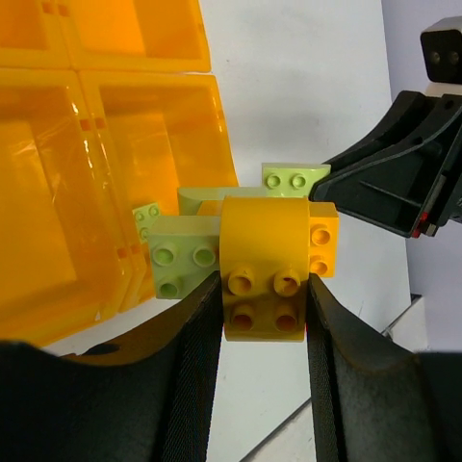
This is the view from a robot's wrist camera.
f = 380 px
**Question:** What would you say the width of the yellow lego at (265, 230) is? Round it.
**Answer:** 0.03 metres

**Question:** Depth estimate for the yellow lego at (265, 230), please. Round it.
**Answer:** 0.13 metres

**Question:** What depth does the camera see the lime green studded brick at (286, 180) at? Round it.
**Answer:** 0.25 metres

